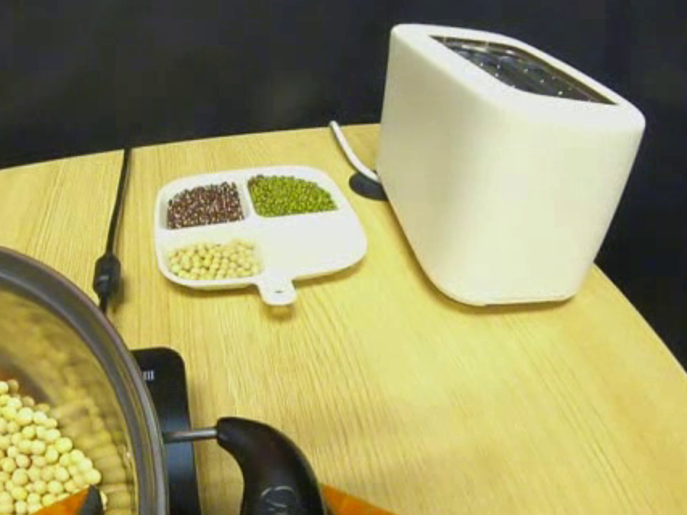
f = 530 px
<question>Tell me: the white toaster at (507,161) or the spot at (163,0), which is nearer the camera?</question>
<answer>the white toaster at (507,161)</answer>
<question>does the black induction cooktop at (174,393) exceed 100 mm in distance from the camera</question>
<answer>yes</answer>
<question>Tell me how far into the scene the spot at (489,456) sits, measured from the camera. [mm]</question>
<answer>238 mm</answer>
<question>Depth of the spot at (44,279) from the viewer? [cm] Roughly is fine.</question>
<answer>16 cm</answer>
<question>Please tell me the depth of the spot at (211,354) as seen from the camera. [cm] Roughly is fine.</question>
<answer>28 cm</answer>
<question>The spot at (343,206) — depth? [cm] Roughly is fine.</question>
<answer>40 cm</answer>
